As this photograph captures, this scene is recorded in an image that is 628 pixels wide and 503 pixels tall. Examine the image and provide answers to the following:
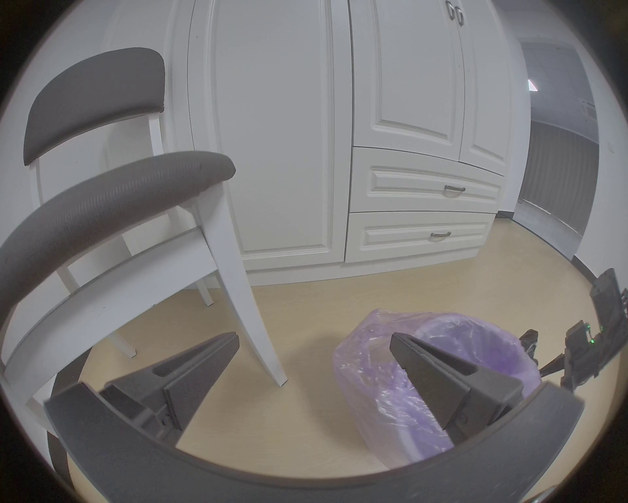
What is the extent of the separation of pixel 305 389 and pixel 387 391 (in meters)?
0.266

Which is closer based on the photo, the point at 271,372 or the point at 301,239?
the point at 271,372

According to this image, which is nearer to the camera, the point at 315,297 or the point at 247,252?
the point at 247,252

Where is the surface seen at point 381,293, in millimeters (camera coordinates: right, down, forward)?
(242, 146, 563)

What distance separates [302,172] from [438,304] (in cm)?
60.8

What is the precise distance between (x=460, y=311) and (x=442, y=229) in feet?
1.023

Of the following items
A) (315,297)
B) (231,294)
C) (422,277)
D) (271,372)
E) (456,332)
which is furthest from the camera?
(422,277)

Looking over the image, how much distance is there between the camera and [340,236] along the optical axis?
0.524 m

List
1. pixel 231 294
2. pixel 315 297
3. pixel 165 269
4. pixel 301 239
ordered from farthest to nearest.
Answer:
1. pixel 315 297
2. pixel 301 239
3. pixel 231 294
4. pixel 165 269

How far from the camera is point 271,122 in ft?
1.086

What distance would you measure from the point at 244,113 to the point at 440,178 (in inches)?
23.42

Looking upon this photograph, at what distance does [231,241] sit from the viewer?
0.455 feet

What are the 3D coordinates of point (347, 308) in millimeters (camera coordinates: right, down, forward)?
(110, 178, 516)

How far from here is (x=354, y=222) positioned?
50.2 cm

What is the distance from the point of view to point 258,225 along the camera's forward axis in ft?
1.544

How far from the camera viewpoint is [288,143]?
36.5 centimetres

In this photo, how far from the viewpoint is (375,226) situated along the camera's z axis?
0.520 metres

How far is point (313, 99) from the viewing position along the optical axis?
31.3 cm

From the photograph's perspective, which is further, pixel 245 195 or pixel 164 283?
pixel 245 195

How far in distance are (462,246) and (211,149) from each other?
3.315 feet

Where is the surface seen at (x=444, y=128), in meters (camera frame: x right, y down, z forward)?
(0.398, -0.377, 0.360)

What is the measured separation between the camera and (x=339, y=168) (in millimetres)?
411

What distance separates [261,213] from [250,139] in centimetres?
19.3
